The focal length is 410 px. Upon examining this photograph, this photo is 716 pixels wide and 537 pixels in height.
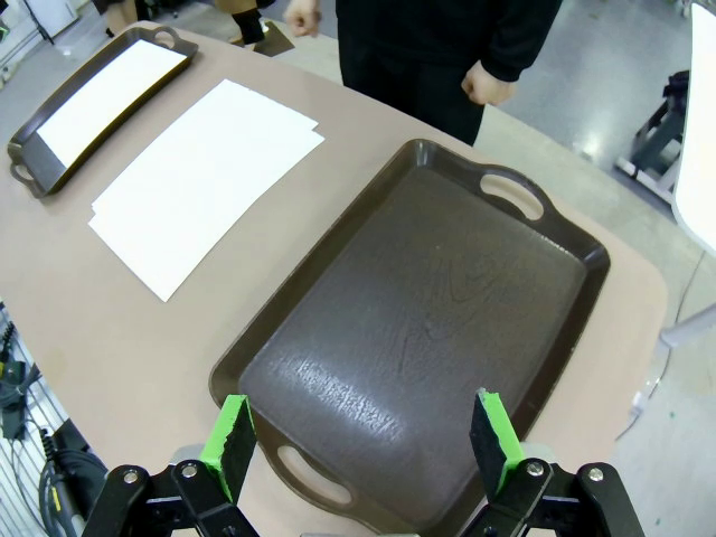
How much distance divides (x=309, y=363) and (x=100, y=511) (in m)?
0.30

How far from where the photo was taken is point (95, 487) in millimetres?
369

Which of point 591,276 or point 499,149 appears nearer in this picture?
point 591,276

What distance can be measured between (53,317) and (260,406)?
0.993 feet

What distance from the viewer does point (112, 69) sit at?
1.874 ft

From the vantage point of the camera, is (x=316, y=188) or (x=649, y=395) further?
(x=649, y=395)

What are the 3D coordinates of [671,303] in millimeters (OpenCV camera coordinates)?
(1123, 77, 1108)

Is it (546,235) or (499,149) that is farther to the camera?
(499,149)

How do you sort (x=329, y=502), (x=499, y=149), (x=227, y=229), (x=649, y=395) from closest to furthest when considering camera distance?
(x=329, y=502)
(x=227, y=229)
(x=649, y=395)
(x=499, y=149)

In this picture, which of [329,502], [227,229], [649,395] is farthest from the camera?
[649,395]

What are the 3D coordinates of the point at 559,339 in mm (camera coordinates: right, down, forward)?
(200, 55, 352)

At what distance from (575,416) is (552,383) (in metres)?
0.05

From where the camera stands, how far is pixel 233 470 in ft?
0.34

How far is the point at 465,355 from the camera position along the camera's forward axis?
356 millimetres

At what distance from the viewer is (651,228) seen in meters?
1.20

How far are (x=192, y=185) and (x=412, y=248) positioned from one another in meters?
0.27

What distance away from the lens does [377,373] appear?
0.35m

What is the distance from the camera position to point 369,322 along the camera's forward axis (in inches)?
14.64

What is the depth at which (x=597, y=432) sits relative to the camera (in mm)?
322

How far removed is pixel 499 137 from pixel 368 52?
1.00 metres

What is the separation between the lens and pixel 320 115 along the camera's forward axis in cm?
47.8

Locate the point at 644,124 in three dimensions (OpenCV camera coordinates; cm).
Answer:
(121.2, -64.6, 127.3)

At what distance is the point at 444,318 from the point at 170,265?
0.29m
